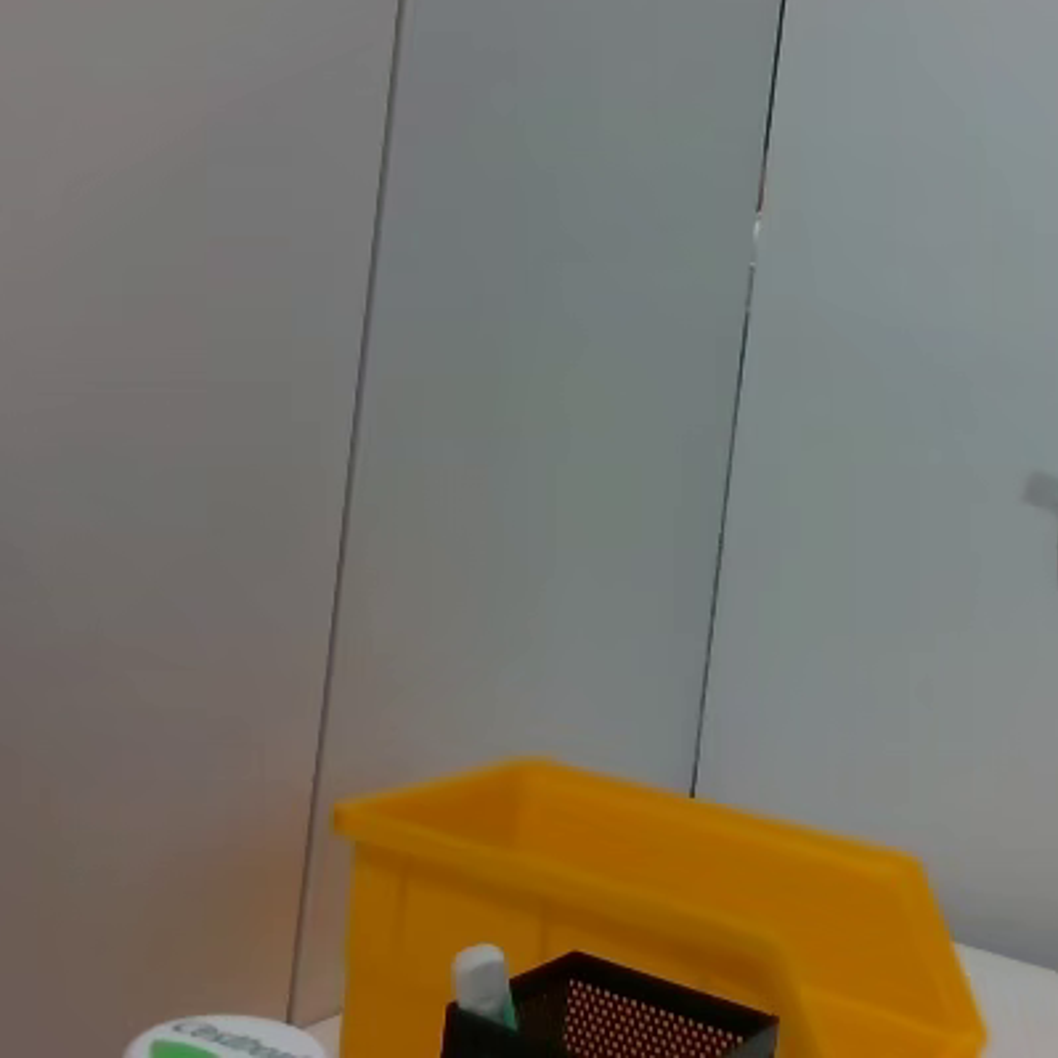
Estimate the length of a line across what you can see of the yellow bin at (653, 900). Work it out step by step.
Real size ≈ 22.5 cm
Opposite edges: (348, 909), (937, 909)
Apparent size = 937 - 348 = 589 px
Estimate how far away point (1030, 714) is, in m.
0.968
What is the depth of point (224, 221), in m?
0.597
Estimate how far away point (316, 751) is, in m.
0.688
